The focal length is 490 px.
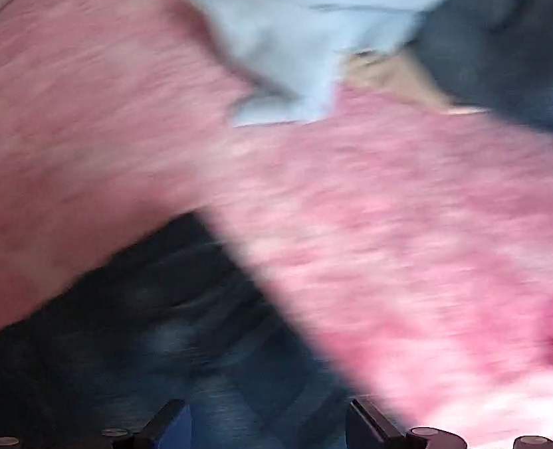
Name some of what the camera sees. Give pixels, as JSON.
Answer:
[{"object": "jeans", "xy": [197, 362]}]

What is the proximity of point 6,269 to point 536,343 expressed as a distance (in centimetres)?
36.1

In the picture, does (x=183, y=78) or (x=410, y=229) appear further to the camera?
(x=183, y=78)

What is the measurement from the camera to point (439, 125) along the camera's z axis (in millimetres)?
337

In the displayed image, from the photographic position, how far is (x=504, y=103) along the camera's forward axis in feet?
1.041

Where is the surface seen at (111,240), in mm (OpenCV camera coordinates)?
(-115, 9, 332)

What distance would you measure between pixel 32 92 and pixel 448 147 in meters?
0.416

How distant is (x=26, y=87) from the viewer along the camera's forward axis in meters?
0.485

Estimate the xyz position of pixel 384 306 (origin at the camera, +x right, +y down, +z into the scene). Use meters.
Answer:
(0.059, 0.044, 0.264)

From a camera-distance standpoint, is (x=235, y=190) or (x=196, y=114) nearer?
(x=235, y=190)

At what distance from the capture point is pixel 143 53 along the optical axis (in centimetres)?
47.2

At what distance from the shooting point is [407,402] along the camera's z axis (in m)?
0.230

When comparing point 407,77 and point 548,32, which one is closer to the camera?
point 548,32

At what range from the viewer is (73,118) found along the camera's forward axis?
0.430 meters

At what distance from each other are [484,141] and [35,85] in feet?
1.460

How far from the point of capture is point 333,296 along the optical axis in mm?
273

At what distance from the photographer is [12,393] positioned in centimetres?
21.5

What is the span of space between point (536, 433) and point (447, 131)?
0.210 metres
